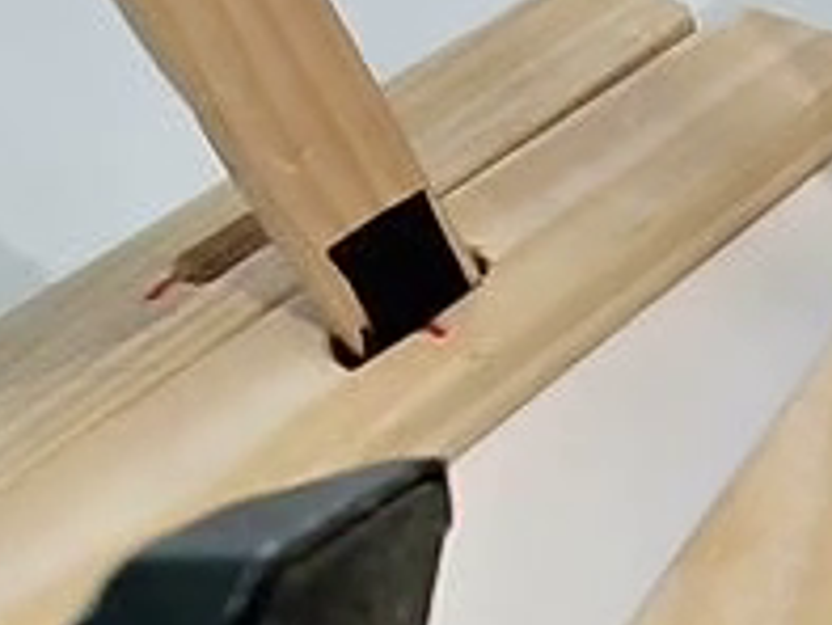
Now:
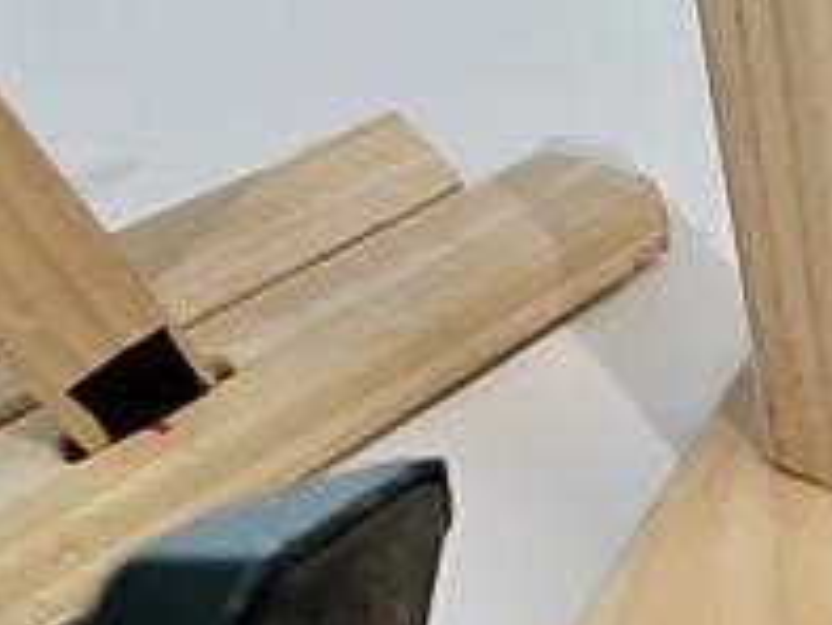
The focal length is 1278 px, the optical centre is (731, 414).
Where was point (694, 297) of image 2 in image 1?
out of view
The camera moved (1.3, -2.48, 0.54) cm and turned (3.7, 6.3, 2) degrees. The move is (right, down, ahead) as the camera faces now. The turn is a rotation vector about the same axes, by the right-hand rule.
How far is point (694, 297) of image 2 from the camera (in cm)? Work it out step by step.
Match in image 1: out of view, so can't triangulate
Estimated depth ~ 28.7 cm
